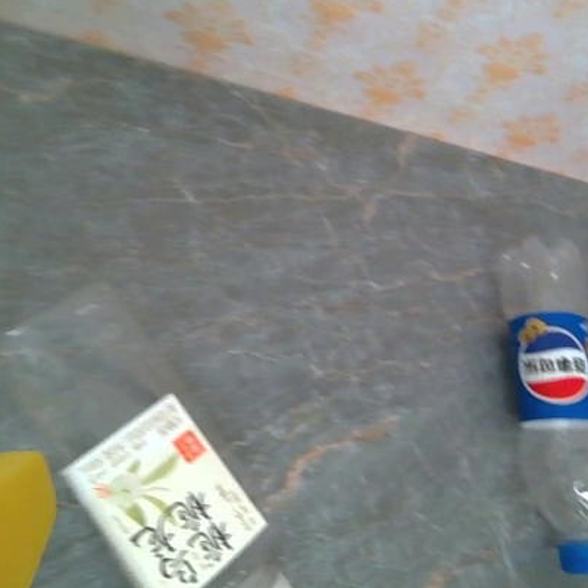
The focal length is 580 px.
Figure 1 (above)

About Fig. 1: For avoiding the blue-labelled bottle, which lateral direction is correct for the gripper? left
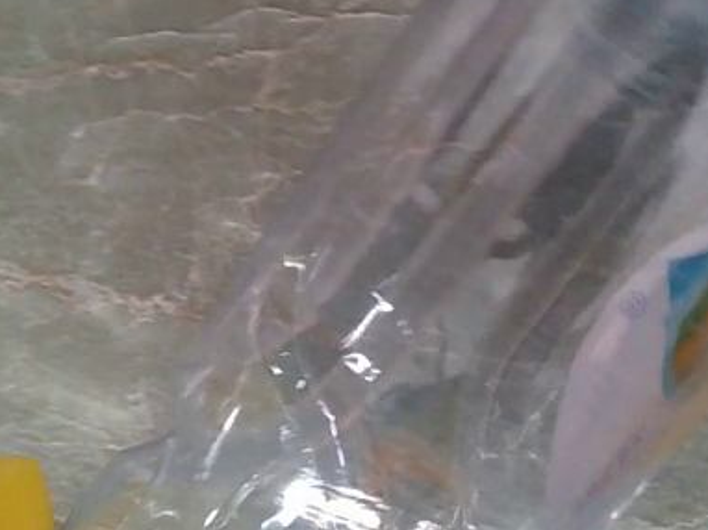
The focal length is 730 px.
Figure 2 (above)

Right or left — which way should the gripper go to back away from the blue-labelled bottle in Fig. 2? left
